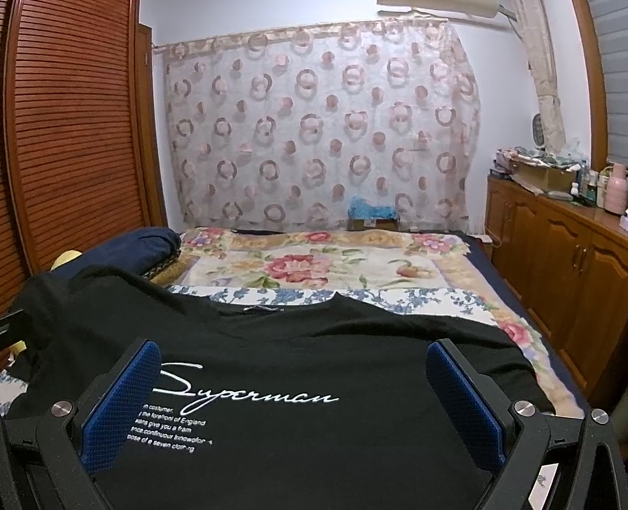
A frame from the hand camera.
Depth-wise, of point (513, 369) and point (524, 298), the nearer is point (513, 369).
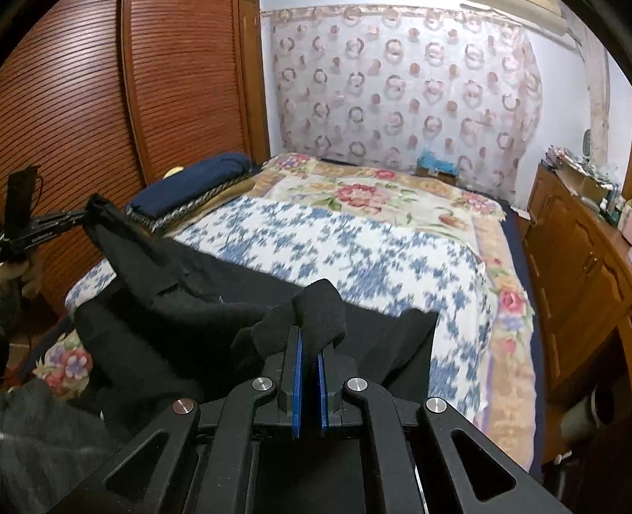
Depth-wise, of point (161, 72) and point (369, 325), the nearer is point (369, 325).
